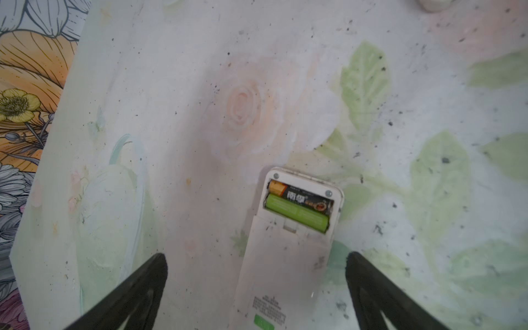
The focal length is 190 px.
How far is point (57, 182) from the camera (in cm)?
31.3
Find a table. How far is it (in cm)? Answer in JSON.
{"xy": [171, 114], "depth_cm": 19.8}
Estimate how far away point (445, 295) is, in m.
0.101
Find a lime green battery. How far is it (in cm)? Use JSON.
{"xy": [297, 214], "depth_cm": 12.6}
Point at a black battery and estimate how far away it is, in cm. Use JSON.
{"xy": [307, 197], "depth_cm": 12.7}
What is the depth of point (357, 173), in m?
0.120
